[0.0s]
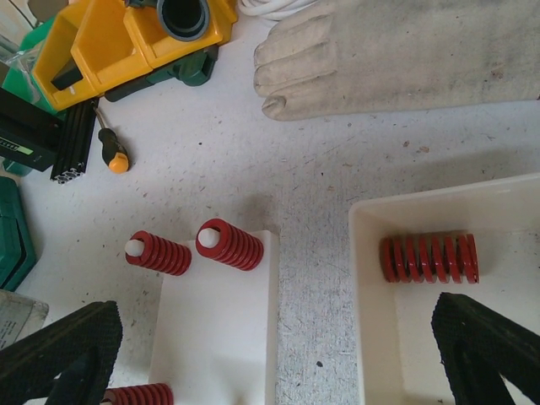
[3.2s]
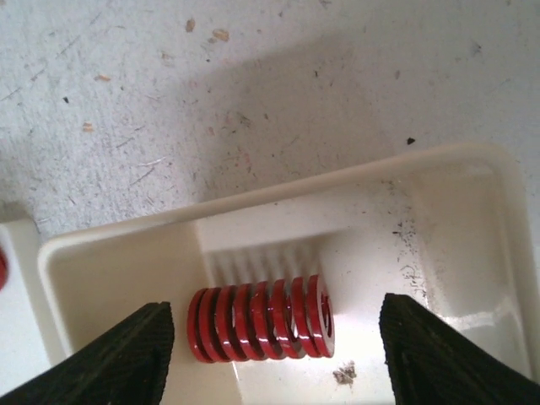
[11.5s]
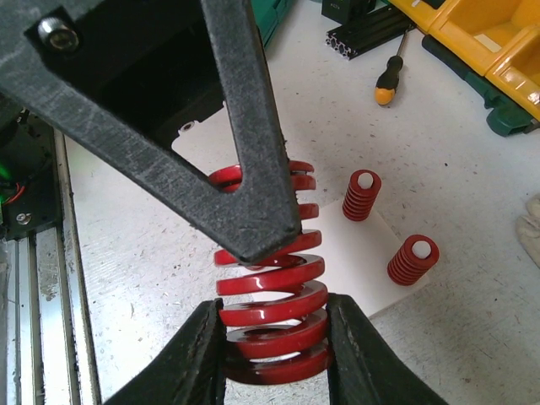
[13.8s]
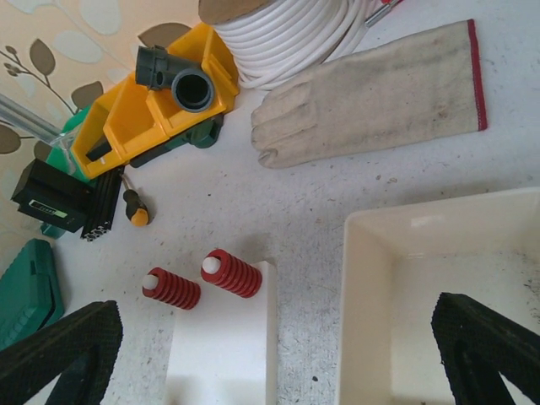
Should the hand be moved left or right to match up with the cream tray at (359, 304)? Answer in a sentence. Pretty sure it's right.
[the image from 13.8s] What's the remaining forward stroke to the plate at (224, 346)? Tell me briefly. 13.4 cm along the approach axis.
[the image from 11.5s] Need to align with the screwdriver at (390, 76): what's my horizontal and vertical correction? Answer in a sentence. Correction is 16.1 cm to the right and 2.4 cm up.
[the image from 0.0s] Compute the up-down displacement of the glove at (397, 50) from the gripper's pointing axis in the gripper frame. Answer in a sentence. Move 6.2 cm up.
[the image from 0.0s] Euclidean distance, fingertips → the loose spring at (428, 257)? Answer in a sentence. It measures 14.1 cm.
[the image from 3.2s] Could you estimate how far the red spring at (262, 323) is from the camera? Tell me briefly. Estimated at 11.7 cm.
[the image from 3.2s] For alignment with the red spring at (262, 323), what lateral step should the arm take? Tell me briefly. Maybe 0.3 cm to the left.
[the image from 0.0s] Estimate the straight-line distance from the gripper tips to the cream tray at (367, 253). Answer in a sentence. I'd put it at 11.0 cm.
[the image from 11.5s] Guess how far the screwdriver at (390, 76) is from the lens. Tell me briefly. 45.0 cm, roughly.
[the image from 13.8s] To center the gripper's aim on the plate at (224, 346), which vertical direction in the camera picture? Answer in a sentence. Camera frame says down.
